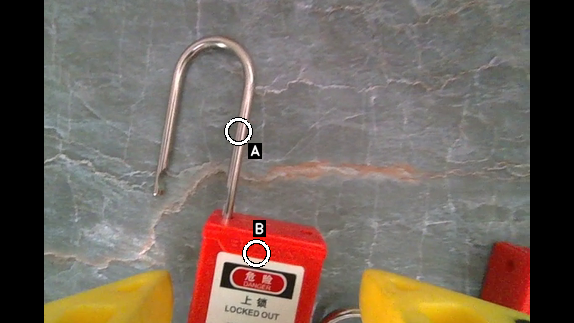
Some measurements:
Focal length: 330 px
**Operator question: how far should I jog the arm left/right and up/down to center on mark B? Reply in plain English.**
Shift 0.3 centimeters left and 0.5 centimeters up.

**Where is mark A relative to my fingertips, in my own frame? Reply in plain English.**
Approximately 1.0 centimeters left, 3.2 centimeters up and 4.1 centimeters forward.

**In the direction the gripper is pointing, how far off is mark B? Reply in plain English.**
Around 0.8 centimeters forward.

